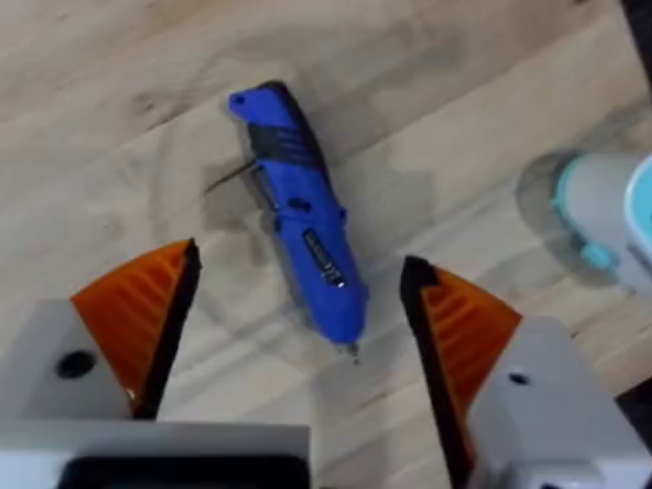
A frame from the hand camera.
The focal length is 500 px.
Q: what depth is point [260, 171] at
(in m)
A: It's roughly 0.383 meters from the lens.
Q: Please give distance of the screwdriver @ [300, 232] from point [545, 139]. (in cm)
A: That's roughly 22.6 centimeters.
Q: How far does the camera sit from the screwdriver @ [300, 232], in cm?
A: Its depth is about 35.9 centimeters.
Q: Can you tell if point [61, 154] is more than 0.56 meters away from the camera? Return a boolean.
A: False
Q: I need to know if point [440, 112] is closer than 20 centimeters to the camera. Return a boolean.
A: False
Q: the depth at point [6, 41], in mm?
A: Around 336 millimeters.
